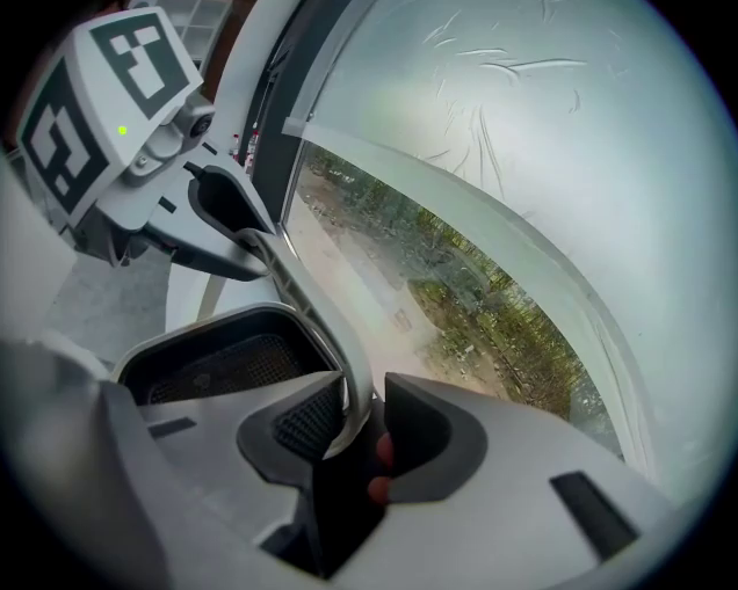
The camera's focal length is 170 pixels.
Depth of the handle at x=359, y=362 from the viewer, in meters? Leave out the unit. 0.100
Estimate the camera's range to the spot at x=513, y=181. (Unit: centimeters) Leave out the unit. 11.7
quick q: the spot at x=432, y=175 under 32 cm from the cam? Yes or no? Yes
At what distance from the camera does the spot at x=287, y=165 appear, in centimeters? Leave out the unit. 43.0
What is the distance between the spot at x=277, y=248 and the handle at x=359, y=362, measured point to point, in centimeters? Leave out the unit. 8.9
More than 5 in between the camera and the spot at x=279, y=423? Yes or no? No
